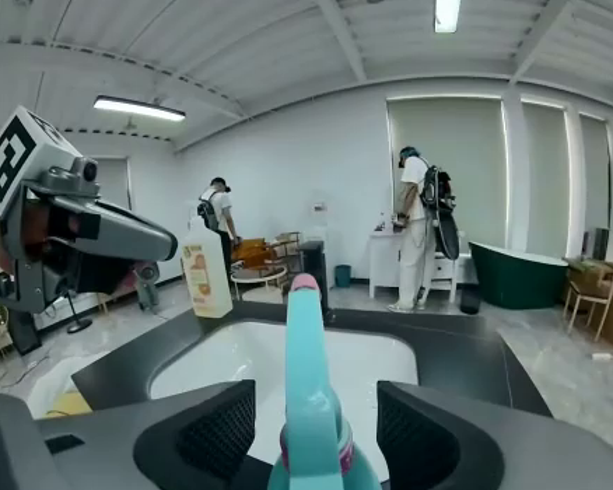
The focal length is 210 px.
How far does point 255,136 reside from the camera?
10.561 ft

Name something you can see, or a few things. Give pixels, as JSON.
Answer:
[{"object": "spray bottle", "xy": [309, 469]}]

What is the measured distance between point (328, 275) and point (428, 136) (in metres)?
2.233

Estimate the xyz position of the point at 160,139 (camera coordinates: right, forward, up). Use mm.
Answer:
(-2777, 3509, 2083)

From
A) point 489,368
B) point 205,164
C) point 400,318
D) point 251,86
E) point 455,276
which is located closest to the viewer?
point 489,368

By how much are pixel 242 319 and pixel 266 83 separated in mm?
3120

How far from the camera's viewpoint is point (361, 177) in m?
2.695

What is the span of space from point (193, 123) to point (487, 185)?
4.526m

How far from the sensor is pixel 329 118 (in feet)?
8.950

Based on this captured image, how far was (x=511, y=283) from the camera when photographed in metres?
1.578

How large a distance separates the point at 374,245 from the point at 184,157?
4.042 m

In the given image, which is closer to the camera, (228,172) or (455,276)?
(455,276)

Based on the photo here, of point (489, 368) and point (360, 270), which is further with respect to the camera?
point (360, 270)

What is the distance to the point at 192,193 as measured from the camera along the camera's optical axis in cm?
399.4

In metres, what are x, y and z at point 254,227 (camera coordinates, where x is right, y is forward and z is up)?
(-0.872, 3.508, 0.299)

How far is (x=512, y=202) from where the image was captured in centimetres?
195.9

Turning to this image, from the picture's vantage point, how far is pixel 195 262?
495 millimetres

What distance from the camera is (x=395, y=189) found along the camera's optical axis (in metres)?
2.553
